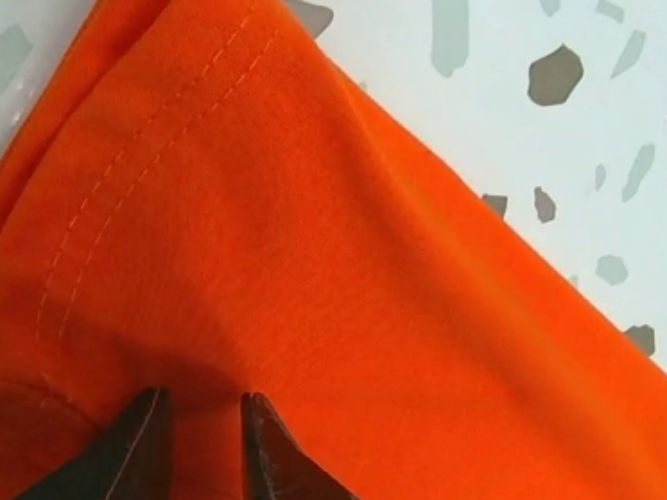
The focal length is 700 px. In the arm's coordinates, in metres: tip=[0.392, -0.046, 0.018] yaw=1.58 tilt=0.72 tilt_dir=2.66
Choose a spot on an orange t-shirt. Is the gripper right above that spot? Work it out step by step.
Orange t-shirt: at (205, 221)
Where the gripper would land: (186, 388)
Error right in the image: about 0.003 m
Error up in the image: about 0.038 m
Image right, in the arm's axes = (cos(yaw), sin(yaw)) = (cos(1.58), sin(1.58)) = (-0.009, 1.000)
Image up, in the arm's axes = (-sin(yaw), cos(yaw)) = (-1.000, -0.009)
Move = error right * image right + error up * image up = 0.003 * (-0.009, 1.000) + 0.038 * (-1.000, -0.009) = (-0.038, 0.003) m
New position = tip + move = (0.392, -0.046) + (-0.038, 0.003) = (0.354, -0.043) m
Distance to move = sqrt((-0.038)^2 + 0.003^2) = 0.038 m
Lined up (within 0.02 m)? 0.038 >= 0.02, so no
